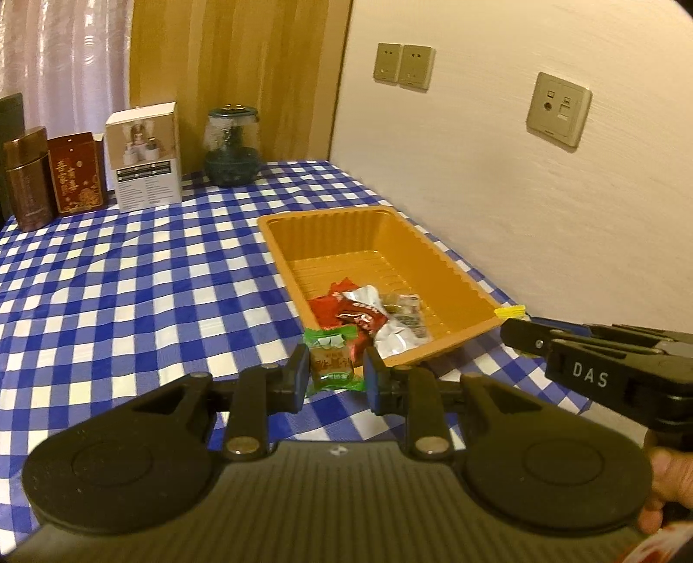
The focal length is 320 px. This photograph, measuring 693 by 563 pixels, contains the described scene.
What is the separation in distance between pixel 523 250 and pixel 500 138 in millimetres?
170

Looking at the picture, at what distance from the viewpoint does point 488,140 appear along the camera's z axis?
428 millimetres

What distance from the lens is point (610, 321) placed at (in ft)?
1.00

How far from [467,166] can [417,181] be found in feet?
0.41

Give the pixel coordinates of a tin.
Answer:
(26, 182)

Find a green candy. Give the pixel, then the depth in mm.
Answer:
(331, 362), 146 mm

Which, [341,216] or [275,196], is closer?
[341,216]

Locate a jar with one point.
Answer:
(232,147)

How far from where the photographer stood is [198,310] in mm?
361

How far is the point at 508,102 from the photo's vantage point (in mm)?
376

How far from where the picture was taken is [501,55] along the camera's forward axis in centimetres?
35.4

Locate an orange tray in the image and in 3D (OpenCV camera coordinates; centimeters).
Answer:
(451, 277), at (14.2, 0.5, 38.5)

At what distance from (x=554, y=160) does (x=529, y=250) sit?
0.14 m

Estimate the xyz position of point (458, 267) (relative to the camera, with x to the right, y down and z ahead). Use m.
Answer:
(0.151, -0.007, 0.383)

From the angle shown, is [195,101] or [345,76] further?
[345,76]

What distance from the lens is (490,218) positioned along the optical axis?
463 millimetres

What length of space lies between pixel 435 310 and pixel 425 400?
0.34 m

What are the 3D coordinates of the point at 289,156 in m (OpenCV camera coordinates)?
(-0.122, -0.303, 0.793)

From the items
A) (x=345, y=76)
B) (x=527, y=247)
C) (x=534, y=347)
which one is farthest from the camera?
(x=345, y=76)

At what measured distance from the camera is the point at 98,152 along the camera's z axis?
46.0 cm

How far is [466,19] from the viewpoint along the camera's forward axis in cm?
37.7
